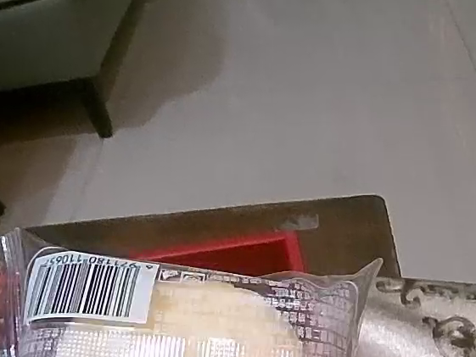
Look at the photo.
Query: Suppose a camera move to centre the barcode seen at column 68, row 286 is too large. Which side of centre will the barcode end up on, right or left? Format: JSON
Result: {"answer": "right"}
Query: To hold on to the barcode with a single half-width crop, which side should I cut away, left or right? Format: JSON
Result: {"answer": "right"}
